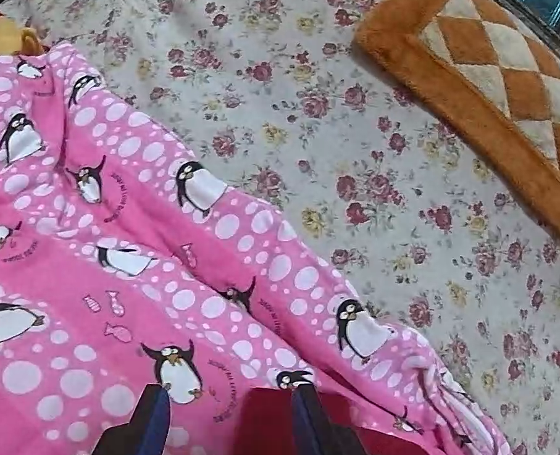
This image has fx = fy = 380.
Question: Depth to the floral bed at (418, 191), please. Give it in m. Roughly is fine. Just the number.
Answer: 0.39

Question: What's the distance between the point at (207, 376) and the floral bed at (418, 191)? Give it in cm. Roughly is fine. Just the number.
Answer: 29

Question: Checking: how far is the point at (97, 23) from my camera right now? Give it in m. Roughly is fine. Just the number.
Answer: 0.41

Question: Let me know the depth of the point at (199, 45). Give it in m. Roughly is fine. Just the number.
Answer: 0.43

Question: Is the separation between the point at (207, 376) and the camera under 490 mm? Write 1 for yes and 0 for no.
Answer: 1

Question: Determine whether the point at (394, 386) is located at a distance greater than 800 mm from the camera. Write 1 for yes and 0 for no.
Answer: 0

